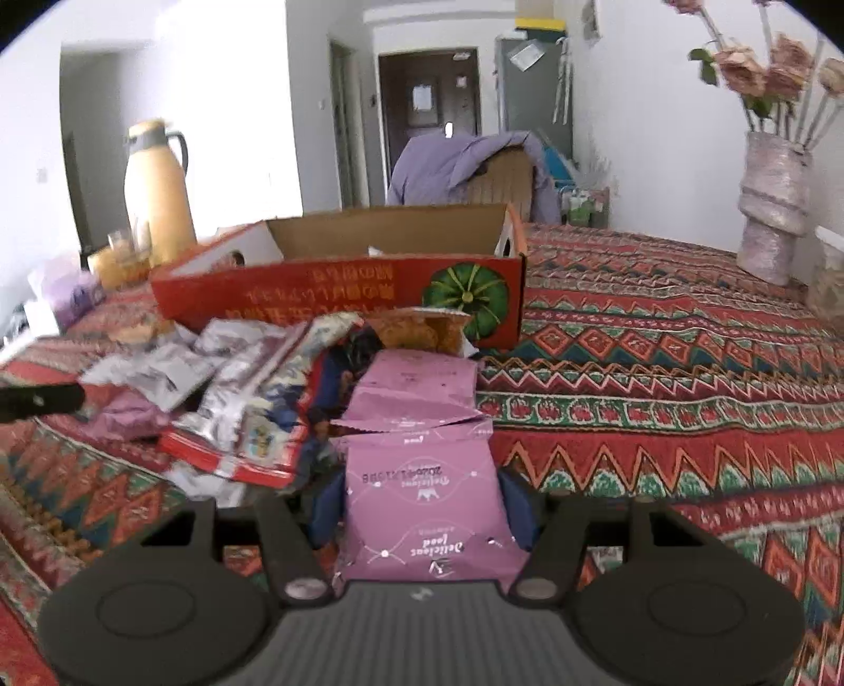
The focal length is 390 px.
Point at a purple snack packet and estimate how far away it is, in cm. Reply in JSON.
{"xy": [409, 389], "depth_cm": 17.3}
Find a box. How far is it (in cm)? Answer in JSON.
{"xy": [455, 256], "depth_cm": 24.3}
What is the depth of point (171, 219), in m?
0.602
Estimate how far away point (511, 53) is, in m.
2.052
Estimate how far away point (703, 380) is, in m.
0.227
